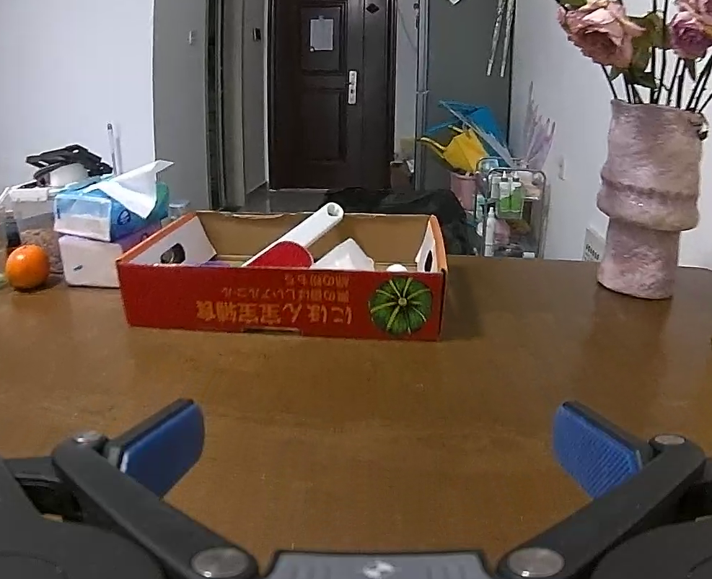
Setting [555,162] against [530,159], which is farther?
[530,159]

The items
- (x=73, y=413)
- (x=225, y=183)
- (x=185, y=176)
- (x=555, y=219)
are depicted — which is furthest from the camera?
(x=225, y=183)

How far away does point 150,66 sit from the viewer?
2.608 meters

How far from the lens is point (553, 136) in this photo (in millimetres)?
2019

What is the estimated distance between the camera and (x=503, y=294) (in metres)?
0.628

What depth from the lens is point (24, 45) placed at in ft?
8.410

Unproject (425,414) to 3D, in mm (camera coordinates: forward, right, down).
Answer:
(397, 52, 95)

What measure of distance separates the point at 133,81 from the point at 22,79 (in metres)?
0.819

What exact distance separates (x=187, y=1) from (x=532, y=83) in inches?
85.07

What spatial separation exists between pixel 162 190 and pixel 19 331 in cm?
27.8

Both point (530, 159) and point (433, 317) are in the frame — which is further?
point (530, 159)

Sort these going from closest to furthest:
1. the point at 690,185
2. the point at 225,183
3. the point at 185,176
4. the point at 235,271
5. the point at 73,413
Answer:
the point at 73,413 < the point at 235,271 < the point at 690,185 < the point at 185,176 < the point at 225,183

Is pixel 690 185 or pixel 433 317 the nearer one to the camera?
pixel 433 317

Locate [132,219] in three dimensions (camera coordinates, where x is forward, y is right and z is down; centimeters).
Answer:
(63.3, -28.2, -8.6)

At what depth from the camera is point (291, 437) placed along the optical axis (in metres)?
0.368

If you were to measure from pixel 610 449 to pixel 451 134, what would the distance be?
2924mm

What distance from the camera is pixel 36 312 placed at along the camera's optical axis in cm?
56.0

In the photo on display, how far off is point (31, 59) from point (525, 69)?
284.7 centimetres

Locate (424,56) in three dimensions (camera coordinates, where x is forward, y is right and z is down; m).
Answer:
(2.905, 0.389, -1.351)

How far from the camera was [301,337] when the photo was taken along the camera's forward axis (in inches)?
20.40

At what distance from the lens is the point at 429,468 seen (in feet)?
1.107

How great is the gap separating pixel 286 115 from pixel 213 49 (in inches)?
48.07

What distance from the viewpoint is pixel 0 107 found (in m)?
2.704
